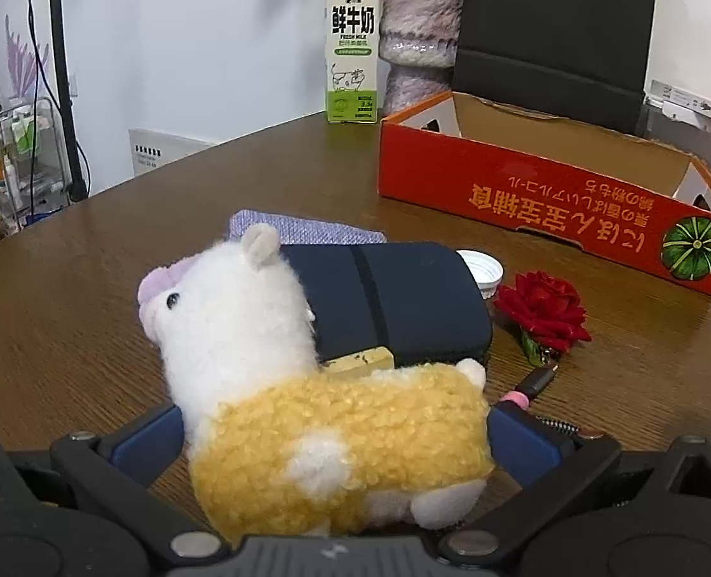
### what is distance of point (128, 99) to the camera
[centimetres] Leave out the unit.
115.5

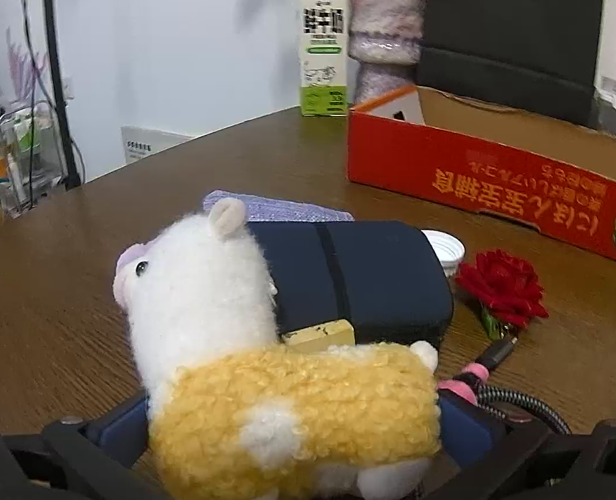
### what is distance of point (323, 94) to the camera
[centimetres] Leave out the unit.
63.3

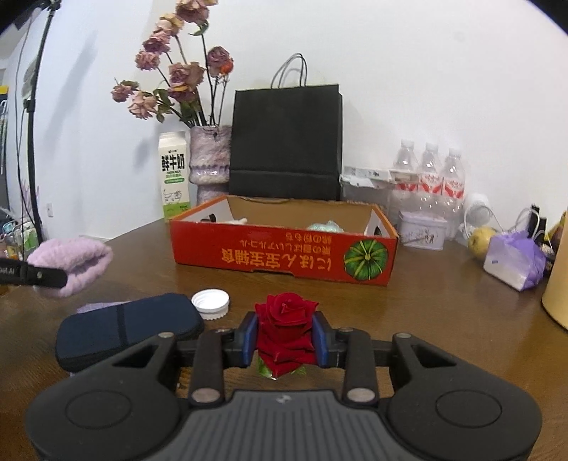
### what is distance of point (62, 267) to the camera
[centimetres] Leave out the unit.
18.5

